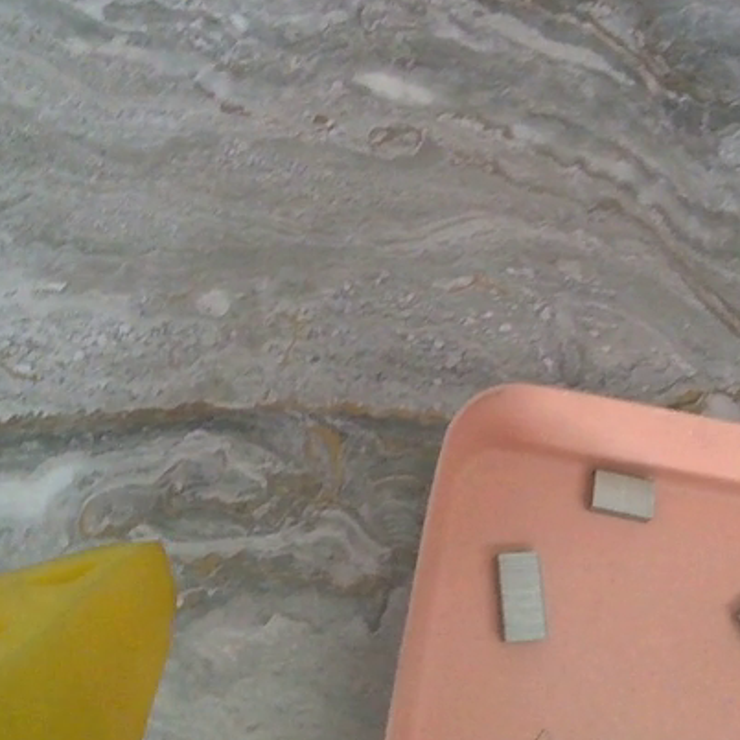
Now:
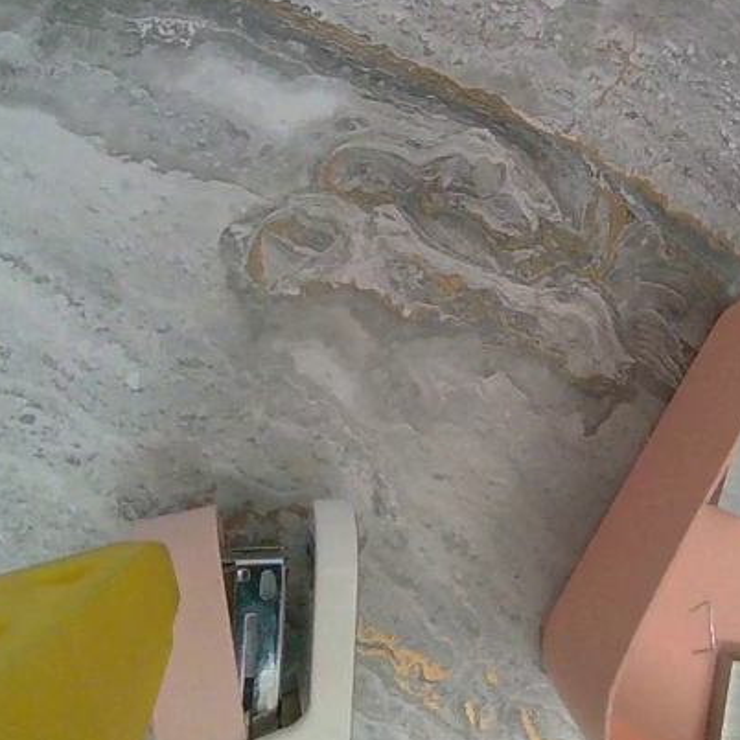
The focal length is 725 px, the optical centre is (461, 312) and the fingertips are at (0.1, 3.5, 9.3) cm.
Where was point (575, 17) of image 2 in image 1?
[242, 312]
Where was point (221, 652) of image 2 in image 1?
out of view
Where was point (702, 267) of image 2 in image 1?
[423, 444]
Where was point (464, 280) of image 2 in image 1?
[219, 554]
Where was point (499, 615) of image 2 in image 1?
out of view
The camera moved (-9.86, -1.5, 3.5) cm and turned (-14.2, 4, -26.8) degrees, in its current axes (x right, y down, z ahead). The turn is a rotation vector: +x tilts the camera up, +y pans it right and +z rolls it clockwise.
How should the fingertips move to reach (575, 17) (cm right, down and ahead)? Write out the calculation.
In image 1: (242, 312)
Lens distortion: small
Corrected for the turn = (242, 312) rotated by (14.2, -4, 26.8) degrees = (244, 13)
Disparity in x = 244 - 575 = -331 px
Pixels from centre = 244 - 461 = -217 px
Depth = (focal length * move right - pixels from centre * move ahead) / disparity = (725 * (-9.86) - (-217) * 3.5) / (-331) = (-7148.5 - (-759.5)) / (-331) = -6389 / (-331) = 19.3 cm
Right of the camera = (x - centre x) * depth / focal length = (575 - 461) * 19.3 / 725 = 3.0 cm
Down from the camera = (y - centre y) * depth / focal length = (17 - 312) * 19.3 / 725 = -7.9 cm
Offset = (right, down, depth) - fingertips = (3.0, -7.9, 19.3) - (0.1, 3.5, 9.3) = (2.9, -11.4, 10.0) cm
Between the fingers? no
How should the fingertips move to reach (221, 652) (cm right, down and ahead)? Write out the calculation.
In image 1: out of view, so can't triangulate
Estimated depth: about 13.0 cm
Right of the camera = (x - centre x) * depth / focal length = (221 - 461) * 13.0 / 725 = -4.3 cm
Down from the camera = (y - centre y) * depth / focal length = (652 - 312) * 13.0 / 725 = 6.1 cm
Offset = (right, down, depth) - fingertips = (-4.3, 6.1, 13.0) - (0.1, 3.5, 9.3) = (-4.4, 2.6, 3.7) cm
Between the fingers? no
